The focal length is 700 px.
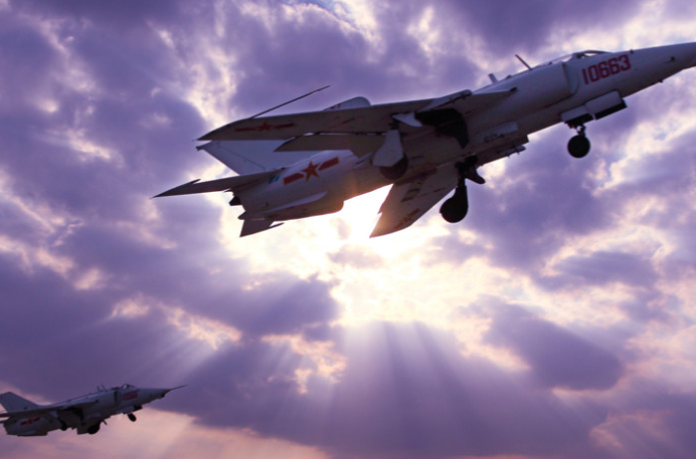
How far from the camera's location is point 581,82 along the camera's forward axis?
956 inches

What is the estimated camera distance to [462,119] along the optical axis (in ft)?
81.2

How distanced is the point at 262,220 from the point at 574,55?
45.2 ft

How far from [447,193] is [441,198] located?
1.39 ft

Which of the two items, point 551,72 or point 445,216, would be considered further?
point 445,216

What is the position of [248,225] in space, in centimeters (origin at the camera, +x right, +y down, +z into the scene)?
(-414, -18, 2938)

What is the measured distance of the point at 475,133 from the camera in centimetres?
2504

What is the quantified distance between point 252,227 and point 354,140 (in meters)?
6.59

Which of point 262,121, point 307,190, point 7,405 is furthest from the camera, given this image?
point 7,405

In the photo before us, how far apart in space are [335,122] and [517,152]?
25.2 feet

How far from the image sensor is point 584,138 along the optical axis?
81.1 feet

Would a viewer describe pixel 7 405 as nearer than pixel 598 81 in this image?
No

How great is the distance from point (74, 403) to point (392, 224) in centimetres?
4264

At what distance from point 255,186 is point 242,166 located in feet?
5.91

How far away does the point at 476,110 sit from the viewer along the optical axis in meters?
24.6

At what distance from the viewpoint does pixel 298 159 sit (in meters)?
28.5

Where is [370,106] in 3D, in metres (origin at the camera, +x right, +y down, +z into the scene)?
(0.79, -4.28, 24.28)

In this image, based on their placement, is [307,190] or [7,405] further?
[7,405]

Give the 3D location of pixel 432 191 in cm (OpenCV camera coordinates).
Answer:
(375, -170, 3064)

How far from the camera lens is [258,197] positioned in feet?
92.5

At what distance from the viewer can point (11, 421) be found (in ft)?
210

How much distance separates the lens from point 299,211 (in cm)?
2819

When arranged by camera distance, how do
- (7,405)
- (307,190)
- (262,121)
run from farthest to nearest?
(7,405) > (307,190) > (262,121)
